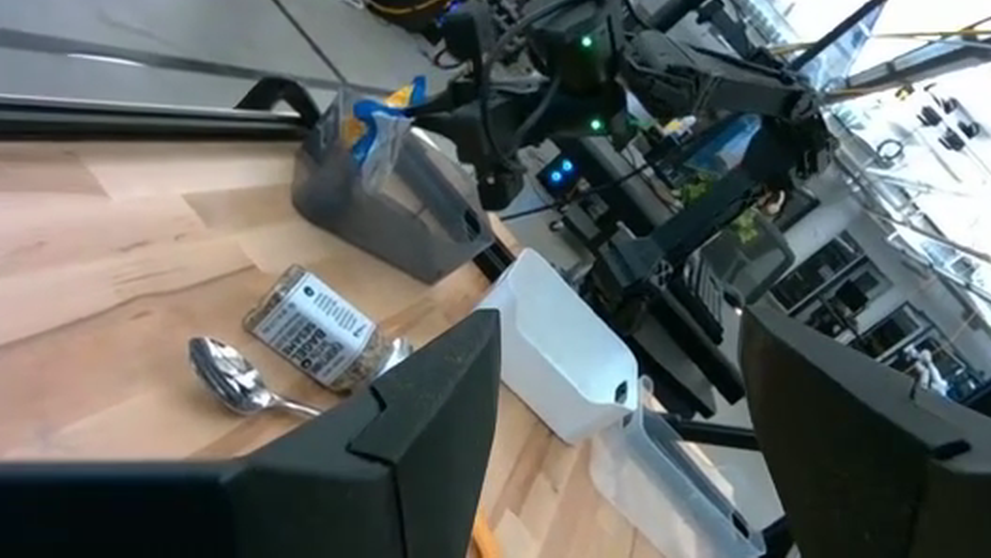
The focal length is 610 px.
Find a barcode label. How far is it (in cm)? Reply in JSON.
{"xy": [314, 329], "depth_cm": 41.6}
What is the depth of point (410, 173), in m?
0.78
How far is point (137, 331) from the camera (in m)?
0.35
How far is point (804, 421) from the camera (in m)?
0.08
